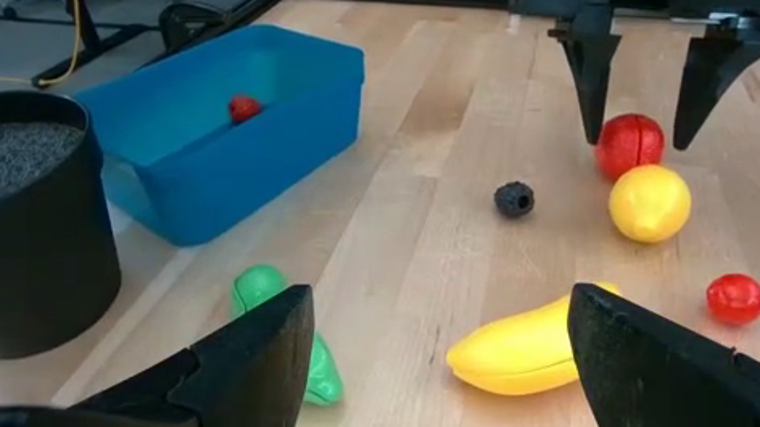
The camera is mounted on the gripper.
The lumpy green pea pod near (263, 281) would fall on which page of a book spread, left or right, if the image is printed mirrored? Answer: Right
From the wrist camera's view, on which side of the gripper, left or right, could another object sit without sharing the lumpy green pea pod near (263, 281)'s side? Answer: Right
